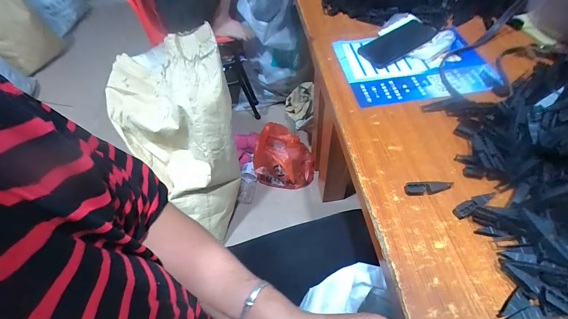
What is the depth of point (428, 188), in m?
0.39
